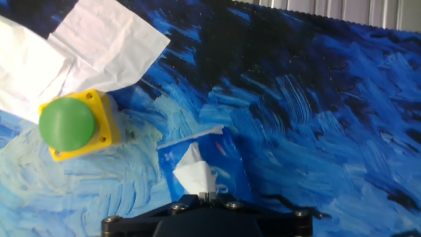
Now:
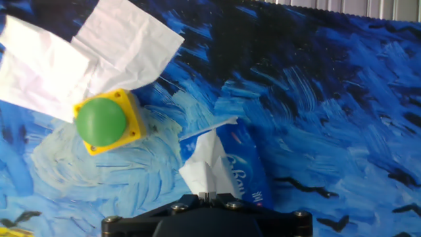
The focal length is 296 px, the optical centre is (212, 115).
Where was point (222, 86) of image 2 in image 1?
[208, 92]
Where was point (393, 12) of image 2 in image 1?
[396, 21]
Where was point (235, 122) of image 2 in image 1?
[221, 131]
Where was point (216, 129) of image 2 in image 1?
[200, 138]
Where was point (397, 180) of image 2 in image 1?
[397, 202]
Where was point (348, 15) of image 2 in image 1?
[348, 22]
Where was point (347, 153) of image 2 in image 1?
[343, 170]
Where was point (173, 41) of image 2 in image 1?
[159, 42]
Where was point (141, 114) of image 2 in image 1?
[117, 118]
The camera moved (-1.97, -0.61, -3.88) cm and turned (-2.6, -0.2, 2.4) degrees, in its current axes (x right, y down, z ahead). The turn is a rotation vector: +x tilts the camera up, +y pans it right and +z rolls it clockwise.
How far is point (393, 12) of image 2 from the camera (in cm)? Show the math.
Match in image 1: (396, 21)
Lens distortion: small
With the camera's turn undone = (396, 21) rotated by (2.6, 0.2, -2.4) degrees = (396, -2)
Parallax in y = -2 - 12 = -14 px
Pixels from centre = -2 - 115 = -117 px
Depth = (focal length * move down - pixels from centre * move ahead) / parallax = (296 * (-0.61) - (-117) * (-3.88)) / (-14) = (-180.56 - 453.96) / (-14) = -634.52 / (-14) = 45.3 cm
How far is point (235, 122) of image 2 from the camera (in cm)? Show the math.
Match in image 1: (221, 131)
Lens distortion: small
With the camera's turn undone = (221, 131) rotated by (2.6, 0.2, -2.4) degrees = (222, 117)
Parallax in x = 222 - 235 = -13 px
Pixels from centre = 222 - 212 = 10 px
Depth = (focal length * move right - pixels from centre * move ahead) / parallax = (296 * (-1.97) - 10 * (-3.88)) / (-13) = (-583.12 - (-38.8)) / (-13) = -544.32 / (-13) = 41.9 cm
